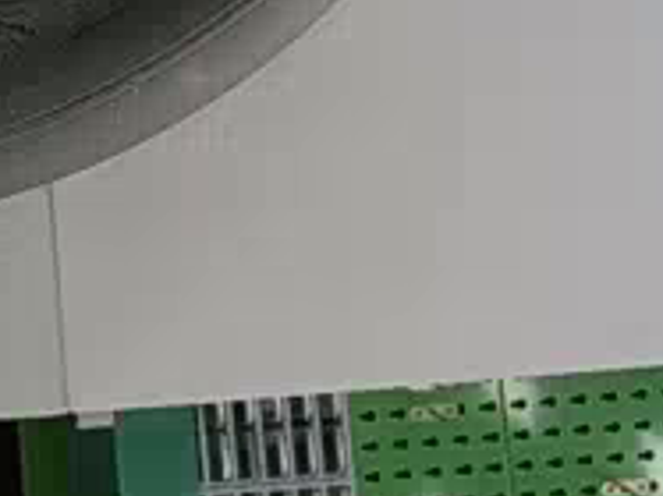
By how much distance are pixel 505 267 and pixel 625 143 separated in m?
0.095

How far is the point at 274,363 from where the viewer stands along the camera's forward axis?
16.51 inches

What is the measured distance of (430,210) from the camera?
430 mm

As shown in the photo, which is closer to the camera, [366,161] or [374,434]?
[366,161]

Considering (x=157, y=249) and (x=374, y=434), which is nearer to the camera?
(x=157, y=249)

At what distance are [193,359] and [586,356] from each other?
8.28 inches

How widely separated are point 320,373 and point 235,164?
122 millimetres

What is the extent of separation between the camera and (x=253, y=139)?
41.6 centimetres

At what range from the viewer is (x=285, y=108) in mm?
418

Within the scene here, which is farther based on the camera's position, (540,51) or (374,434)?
(374,434)

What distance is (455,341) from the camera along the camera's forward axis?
0.433 metres

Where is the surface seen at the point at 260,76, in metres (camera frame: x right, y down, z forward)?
(-0.039, -0.095, 0.416)

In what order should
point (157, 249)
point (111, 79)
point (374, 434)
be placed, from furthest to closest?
point (374, 434)
point (157, 249)
point (111, 79)

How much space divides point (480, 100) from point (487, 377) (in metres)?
0.149

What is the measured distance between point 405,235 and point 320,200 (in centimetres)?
5.0

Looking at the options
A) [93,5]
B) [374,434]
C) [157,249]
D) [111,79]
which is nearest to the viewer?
[111,79]

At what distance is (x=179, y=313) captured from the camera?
1.351 ft

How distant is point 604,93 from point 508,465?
985mm

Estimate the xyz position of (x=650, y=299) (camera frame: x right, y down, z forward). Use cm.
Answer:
(16.7, 2.6, 44.7)

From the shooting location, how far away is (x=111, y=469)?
41.2 cm

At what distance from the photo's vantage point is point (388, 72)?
1.396ft

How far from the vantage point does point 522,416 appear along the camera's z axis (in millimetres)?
1324

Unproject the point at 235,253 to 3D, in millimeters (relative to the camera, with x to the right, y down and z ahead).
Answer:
(-53, 3, 416)
